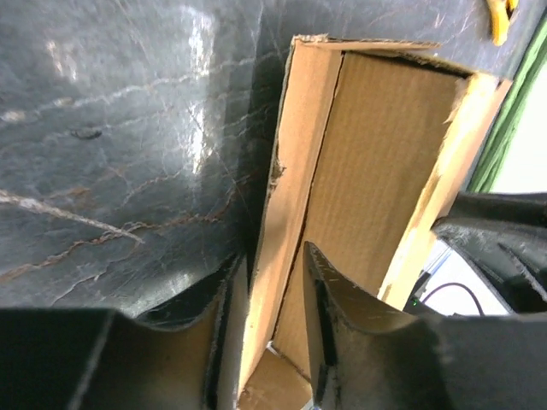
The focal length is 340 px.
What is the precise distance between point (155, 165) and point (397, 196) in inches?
3.55

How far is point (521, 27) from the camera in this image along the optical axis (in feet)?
1.146

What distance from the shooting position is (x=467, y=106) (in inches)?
4.61

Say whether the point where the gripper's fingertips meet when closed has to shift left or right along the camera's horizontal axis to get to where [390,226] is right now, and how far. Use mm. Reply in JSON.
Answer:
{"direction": "right", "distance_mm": 48}

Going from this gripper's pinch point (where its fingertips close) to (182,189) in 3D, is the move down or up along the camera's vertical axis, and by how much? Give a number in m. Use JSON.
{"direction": "up", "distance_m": 0.025}

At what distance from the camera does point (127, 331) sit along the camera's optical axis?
37 mm

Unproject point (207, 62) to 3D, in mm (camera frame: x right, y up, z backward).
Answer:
(-21, 41, -96)

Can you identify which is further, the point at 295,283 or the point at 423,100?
the point at 295,283

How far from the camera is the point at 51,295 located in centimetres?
9.2

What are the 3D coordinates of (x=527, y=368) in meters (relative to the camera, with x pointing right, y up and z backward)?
(0.023, -0.015, -0.030)

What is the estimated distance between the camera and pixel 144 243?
4.26 inches

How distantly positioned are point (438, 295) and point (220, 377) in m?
0.887

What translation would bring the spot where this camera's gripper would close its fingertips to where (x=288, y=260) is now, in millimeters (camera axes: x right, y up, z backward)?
(7, -8, -21)

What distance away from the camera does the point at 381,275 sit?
0.476 feet

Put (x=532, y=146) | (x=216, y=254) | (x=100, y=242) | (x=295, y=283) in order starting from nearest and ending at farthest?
1. (x=100, y=242)
2. (x=216, y=254)
3. (x=295, y=283)
4. (x=532, y=146)

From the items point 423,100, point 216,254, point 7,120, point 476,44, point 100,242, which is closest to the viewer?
point 7,120

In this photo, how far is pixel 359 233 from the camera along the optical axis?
0.146m

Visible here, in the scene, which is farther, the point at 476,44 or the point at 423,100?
the point at 476,44

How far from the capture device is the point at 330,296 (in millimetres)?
85

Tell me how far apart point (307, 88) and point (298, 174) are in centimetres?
3.6

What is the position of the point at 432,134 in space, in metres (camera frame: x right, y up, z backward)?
(0.054, 0.025, -0.118)

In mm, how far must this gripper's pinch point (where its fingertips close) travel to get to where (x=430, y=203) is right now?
73

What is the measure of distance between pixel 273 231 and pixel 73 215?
0.243 feet

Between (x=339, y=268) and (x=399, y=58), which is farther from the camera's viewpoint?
(x=339, y=268)

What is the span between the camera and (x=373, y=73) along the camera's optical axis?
4.91 inches

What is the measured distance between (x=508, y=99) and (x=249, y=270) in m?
0.473

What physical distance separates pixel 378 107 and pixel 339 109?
1.7cm
